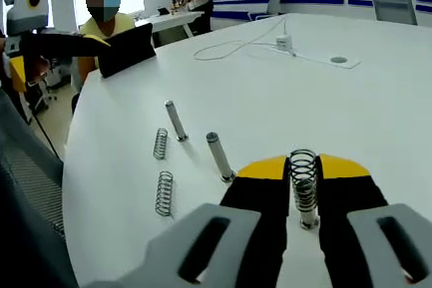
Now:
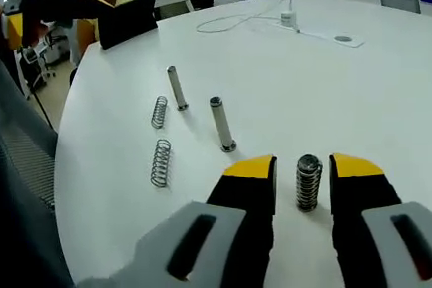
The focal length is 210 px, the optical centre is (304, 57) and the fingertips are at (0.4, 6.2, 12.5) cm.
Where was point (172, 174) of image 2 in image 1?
[176, 203]
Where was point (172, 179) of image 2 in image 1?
[175, 209]
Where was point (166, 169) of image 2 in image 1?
[169, 199]
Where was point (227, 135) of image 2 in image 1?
[226, 166]
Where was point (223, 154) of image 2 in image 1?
[224, 184]
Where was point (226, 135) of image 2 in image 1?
[225, 166]
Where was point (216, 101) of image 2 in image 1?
[212, 136]
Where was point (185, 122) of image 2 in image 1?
[185, 153]
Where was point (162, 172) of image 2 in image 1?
[166, 202]
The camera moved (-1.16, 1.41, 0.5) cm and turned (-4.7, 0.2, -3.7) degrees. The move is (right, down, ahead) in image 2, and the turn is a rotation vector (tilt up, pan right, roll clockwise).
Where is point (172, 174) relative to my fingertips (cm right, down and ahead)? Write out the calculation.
Same point in image 1: (176, 203)
Lens distortion: too large to triangulate
Depth ≈ 14.3 cm
Right of the camera ≈ -12.1 cm
Down from the camera ≈ 10.7 cm
From the fingertips = (right, down, depth) - fingertips = (-12.1, 10.7, 14.3) - (0.4, 6.2, 12.5) = (-12.5, 4.5, 1.8) cm
Between the fingers? no
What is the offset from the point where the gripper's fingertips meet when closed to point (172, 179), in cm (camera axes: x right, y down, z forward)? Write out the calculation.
Same point in image 1: (175, 209)
Lens distortion: too large to triangulate
Depth ≈ 13.7 cm
Right of the camera ≈ -11.9 cm
Down from the camera ≈ 11.0 cm
From the fingertips = (right, down, depth) - fingertips = (-11.9, 11.0, 13.7) - (0.4, 6.2, 12.5) = (-12.3, 4.8, 1.2) cm
Between the fingers? no
